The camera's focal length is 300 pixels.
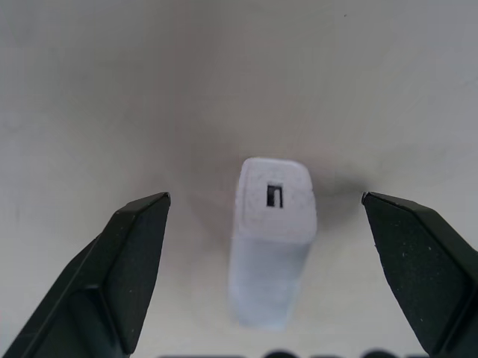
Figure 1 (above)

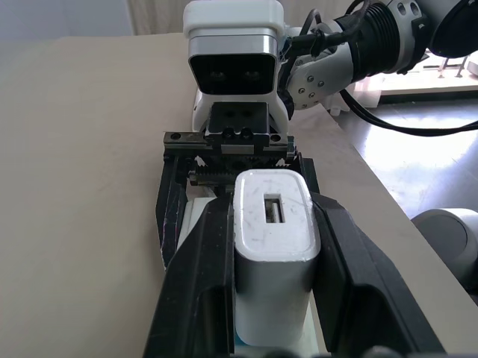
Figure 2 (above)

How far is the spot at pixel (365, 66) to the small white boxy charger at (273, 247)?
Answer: around 8.9 in
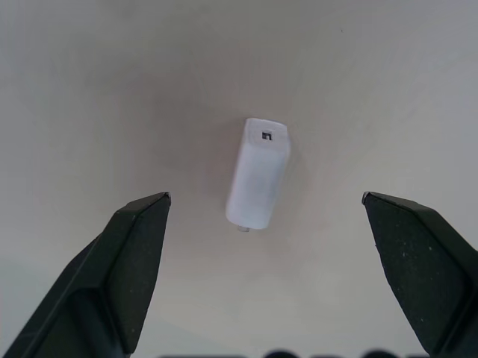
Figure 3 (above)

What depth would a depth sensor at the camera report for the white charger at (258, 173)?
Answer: around 5.5 in
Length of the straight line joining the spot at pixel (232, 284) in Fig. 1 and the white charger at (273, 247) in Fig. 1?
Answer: around 1.1 in
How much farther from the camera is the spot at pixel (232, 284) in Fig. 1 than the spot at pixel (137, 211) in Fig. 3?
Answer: 1.0 in
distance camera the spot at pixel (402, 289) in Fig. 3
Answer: around 3.2 in
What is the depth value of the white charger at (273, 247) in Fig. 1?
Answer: around 3.3 in
